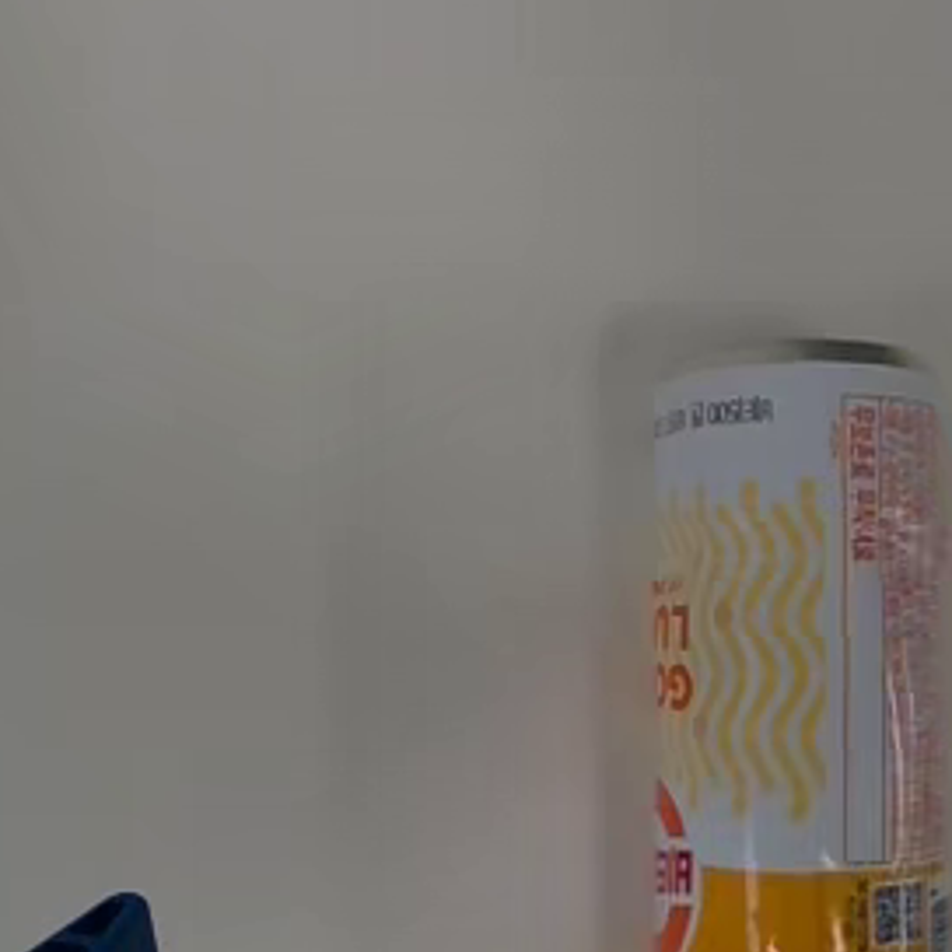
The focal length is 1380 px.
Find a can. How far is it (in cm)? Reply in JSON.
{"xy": [803, 901], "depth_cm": 22.2}
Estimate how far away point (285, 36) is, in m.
0.26
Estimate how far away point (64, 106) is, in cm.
25.3
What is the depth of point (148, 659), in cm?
24.8
